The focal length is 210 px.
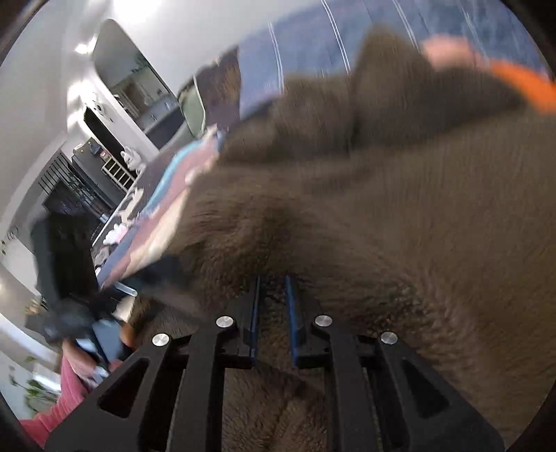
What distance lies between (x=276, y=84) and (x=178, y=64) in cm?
108.3

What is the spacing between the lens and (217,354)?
0.200ft

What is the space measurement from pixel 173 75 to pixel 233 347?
2.026 m

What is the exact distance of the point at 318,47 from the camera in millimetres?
686

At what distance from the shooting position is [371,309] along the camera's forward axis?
0.120 metres

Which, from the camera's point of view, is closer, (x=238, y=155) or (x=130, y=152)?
(x=238, y=155)

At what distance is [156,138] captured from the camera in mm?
2674

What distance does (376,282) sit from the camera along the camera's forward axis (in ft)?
0.405

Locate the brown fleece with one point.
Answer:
(400, 226)

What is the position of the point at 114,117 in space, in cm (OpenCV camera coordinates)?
(-238.4, -161.7, 220.1)

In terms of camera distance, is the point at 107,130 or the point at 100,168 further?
the point at 100,168

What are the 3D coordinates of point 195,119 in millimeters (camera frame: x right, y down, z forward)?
(-579, -782, 1346)

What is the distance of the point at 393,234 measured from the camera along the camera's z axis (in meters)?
0.134

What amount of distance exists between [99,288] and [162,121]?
11.272 ft

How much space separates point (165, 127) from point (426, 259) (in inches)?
139.16

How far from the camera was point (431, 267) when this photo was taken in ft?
0.364

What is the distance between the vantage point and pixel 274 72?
0.838 metres

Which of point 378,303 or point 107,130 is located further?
point 107,130
